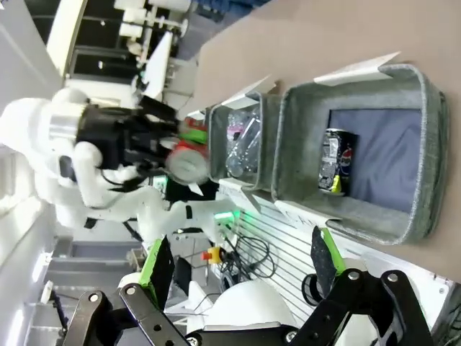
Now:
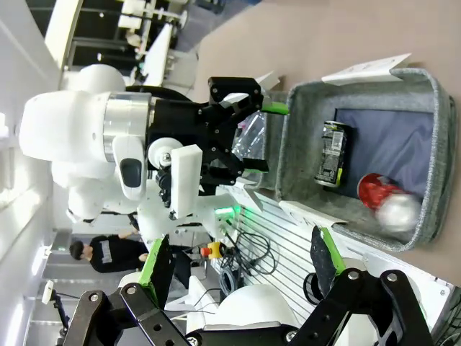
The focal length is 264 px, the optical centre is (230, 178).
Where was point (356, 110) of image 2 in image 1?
[349, 111]
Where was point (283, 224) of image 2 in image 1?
[282, 227]
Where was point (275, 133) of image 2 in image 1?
[271, 135]
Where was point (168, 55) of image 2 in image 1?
[168, 64]
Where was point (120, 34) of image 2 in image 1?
[121, 43]
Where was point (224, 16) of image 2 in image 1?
[224, 24]
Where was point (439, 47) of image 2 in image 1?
[429, 45]
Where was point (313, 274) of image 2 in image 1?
[312, 275]
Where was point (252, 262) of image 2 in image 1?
[251, 266]
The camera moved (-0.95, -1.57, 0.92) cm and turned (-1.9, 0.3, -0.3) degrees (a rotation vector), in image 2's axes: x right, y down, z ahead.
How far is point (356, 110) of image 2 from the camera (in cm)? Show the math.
Match in image 1: (349, 111)
Lens distortion: too large to triangulate
Estimated depth ≈ 43.4 cm
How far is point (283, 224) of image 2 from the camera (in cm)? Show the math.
Match in image 1: (282, 227)
Lens distortion: small
Corrected for the turn = (282, 227) rotated by (1.9, -0.3, 0.3) degrees = (280, 218)
Shift in y = 218 - 224 = -6 px, too small to triangulate
Estimated depth ≈ 83.2 cm
